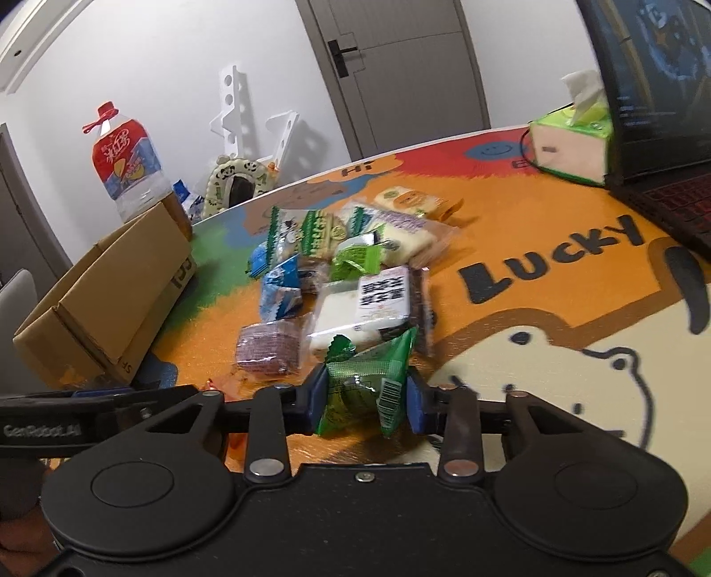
Which has the larger distance to the camera, pixel 128,167 or pixel 375,251? Answer: pixel 128,167
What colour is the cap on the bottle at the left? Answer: The bottle's cap is red.
Estimate depth: pixel 235,426. (Unit: centimetres) Answer: 8.7
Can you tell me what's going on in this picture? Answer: A black two-fingered gripper holds a green wrapped packet in front of a pile of small packaged snacks, with a cardboard box, a bottle and a laptop nearby.
What depth would a depth sensor at the camera report for the green snack packet seen at 364,382? (Unit: centimetres) Answer: 12.4
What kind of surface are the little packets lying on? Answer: They are on a tabletop with a colourful cartoon design that includes the word "Lucky".
